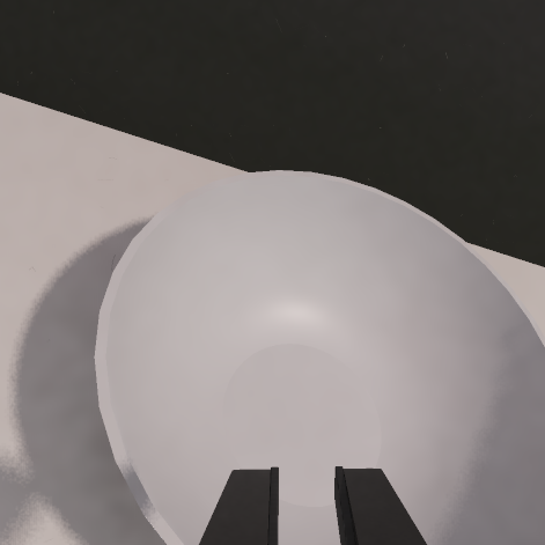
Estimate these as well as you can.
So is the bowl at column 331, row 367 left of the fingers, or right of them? right
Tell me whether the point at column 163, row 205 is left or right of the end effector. left
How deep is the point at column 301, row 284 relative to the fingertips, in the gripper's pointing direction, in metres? 0.164 m
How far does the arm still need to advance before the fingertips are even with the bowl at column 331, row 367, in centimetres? 14.8 cm
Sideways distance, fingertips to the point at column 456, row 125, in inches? 5.1 in right
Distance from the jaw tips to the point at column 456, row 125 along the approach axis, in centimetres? 36.9 cm
